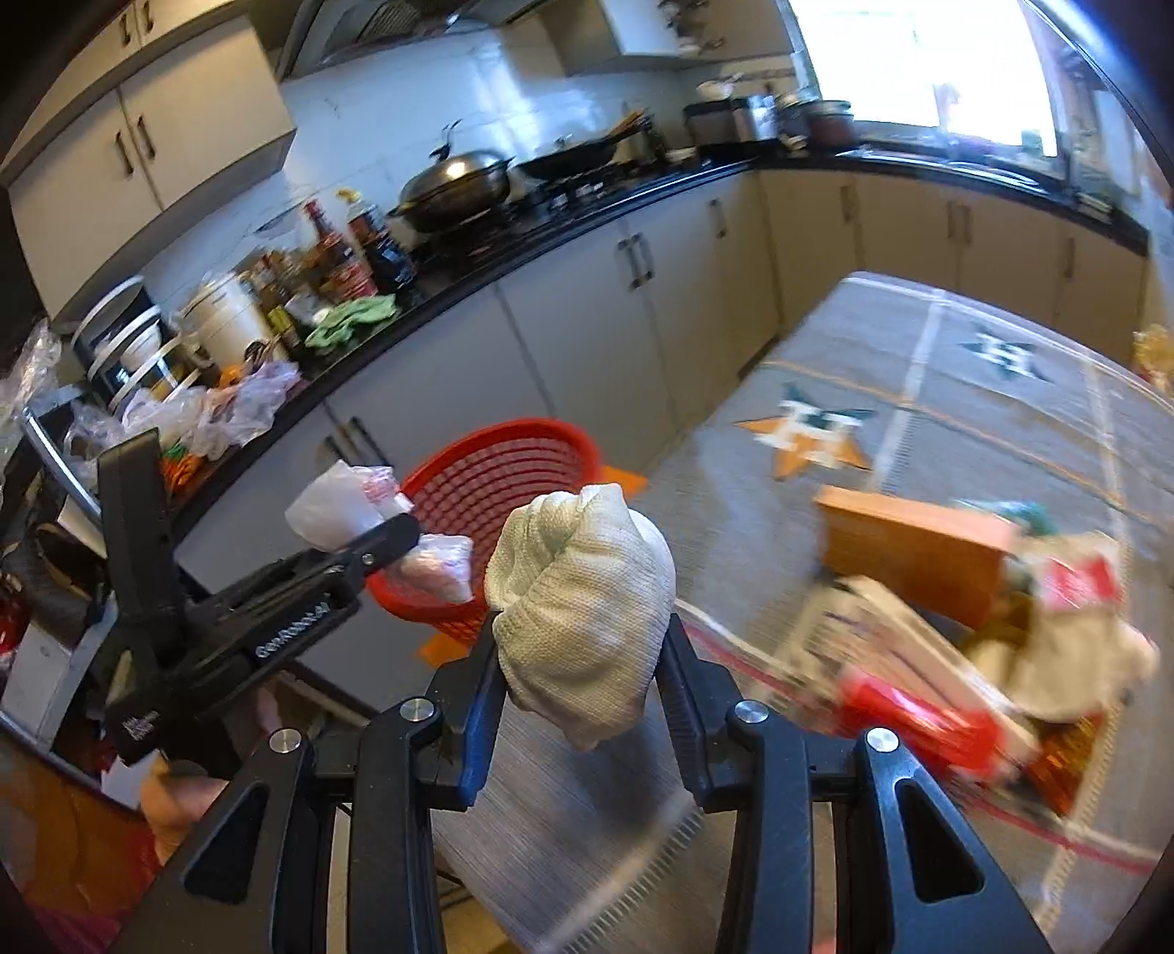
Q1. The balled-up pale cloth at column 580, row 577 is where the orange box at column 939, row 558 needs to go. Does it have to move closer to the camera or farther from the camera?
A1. Closer.

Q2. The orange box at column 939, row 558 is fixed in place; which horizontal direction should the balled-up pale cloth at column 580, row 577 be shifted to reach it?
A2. Right.

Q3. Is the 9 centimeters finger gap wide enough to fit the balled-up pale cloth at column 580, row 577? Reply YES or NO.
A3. YES.

